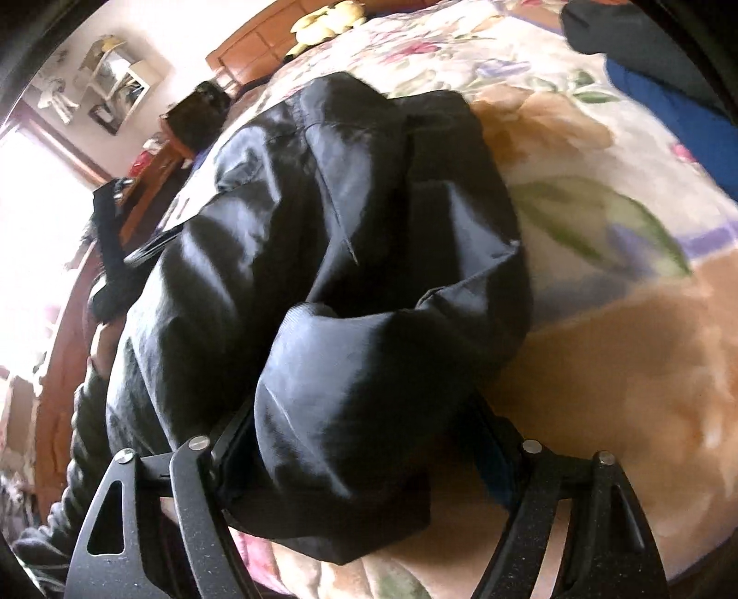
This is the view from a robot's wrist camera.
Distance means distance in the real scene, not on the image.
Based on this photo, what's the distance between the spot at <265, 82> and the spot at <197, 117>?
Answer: 17.0 inches.
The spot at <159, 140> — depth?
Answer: 55.0 inches.
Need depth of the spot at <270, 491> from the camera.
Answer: 3.0 inches.
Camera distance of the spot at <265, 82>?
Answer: 47.7 inches.
